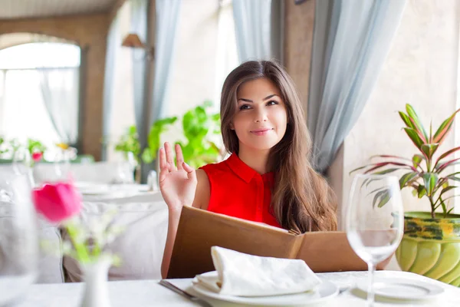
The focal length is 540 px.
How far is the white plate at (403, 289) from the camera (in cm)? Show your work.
Endpoints: (353, 288), (443, 290)
Real size ≈ 17.1 cm
Size in pixels = √((443 − 353)² + (290 − 288)²) = 90 px
Distance from the camera = focal length × real size ÷ size in pixels = 540 × 17.1 ÷ 90 = 102.6 cm
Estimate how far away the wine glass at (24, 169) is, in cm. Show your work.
Endpoints: (25, 149), (31, 187)
Real size ≈ 22.2 cm
Size in pixels = √((31 − 25)² + (187 − 149)²) = 38 px
Distance from the camera = focal length × real size ÷ size in pixels = 540 × 22.2 ÷ 38 = 315.5 cm
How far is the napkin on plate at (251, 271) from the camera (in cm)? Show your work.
Endpoints: (213, 263), (321, 281)
Real size ≈ 18.7 cm
Size in pixels = √((321 − 213)² + (281 − 263)²) = 109 px
Distance from the camera = focal length × real size ÷ size in pixels = 540 × 18.7 ÷ 109 = 92.6 cm
